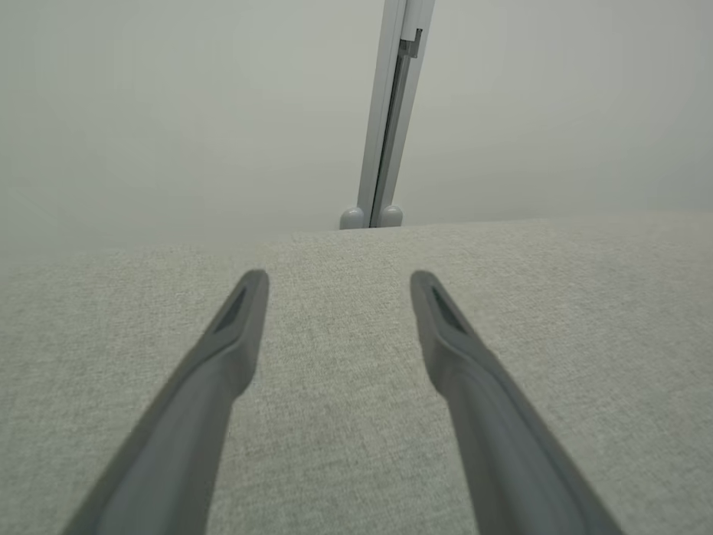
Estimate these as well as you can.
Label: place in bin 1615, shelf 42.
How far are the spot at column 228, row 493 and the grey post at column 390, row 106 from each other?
539mm

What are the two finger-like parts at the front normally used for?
Gripping and picking things up.

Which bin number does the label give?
Bin 1615.

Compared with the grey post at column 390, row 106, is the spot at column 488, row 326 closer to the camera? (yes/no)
Yes

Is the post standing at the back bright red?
No, it's grey.

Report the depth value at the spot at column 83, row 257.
250mm

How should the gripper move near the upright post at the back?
Approach it slowly and avoid knocking against it or catching the small hook near its top.

